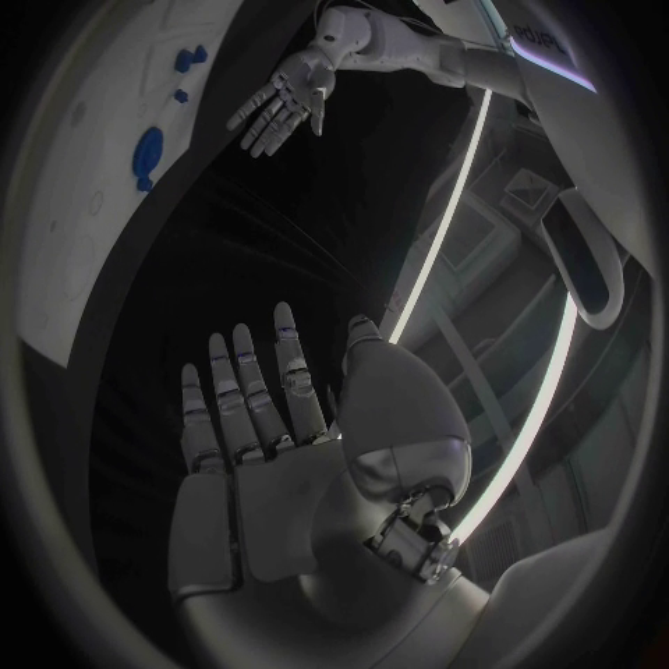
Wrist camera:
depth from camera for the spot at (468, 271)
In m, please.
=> 1.924 m.
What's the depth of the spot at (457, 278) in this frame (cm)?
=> 197.4 cm.
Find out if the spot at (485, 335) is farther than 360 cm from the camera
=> No.
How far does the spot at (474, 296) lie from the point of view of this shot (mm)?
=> 1850 mm.
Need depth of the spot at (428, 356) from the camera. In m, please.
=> 2.217 m.
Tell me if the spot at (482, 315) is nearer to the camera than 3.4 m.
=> Yes.
